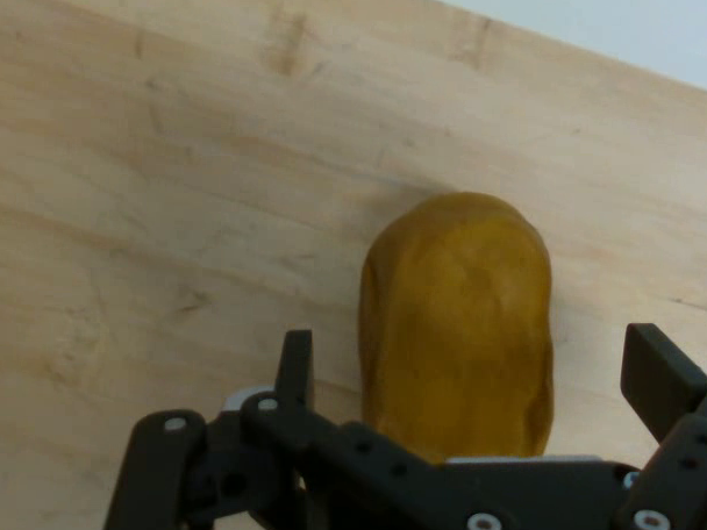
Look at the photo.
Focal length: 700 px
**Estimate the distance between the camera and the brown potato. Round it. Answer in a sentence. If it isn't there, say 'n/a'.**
It's 20 centimetres away.

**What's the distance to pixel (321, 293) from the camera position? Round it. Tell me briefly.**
24 centimetres.

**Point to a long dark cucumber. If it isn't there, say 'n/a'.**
n/a

